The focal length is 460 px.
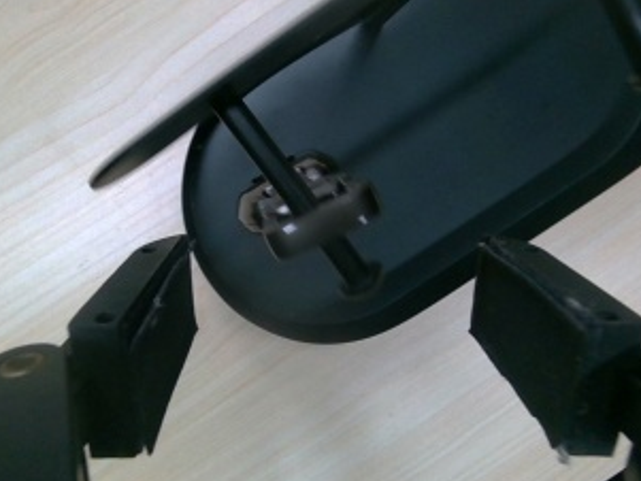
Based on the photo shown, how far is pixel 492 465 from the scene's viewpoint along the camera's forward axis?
11.84 inches

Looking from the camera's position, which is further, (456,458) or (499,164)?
(456,458)

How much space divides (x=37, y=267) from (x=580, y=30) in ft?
1.084

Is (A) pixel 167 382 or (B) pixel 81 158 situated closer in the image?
(A) pixel 167 382

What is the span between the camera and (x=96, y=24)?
231 mm

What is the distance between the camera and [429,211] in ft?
0.889

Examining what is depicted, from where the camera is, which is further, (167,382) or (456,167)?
(456,167)

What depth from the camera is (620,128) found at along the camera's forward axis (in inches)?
10.98

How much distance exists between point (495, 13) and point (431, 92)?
55 millimetres

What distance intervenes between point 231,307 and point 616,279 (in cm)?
23.6

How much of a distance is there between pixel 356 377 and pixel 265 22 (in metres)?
0.208

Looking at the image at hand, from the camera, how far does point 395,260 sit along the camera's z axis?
0.892 feet

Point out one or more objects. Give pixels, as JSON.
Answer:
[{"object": "small dark fob", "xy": [307, 207]}]

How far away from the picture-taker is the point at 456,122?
26.6 centimetres

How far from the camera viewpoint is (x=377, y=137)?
260 millimetres

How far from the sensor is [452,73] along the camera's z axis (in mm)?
261

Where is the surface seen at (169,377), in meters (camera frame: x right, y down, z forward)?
(-0.029, 0.026, 0.085)

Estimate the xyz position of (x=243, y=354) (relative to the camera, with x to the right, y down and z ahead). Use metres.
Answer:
(-0.045, 0.066, 0.266)
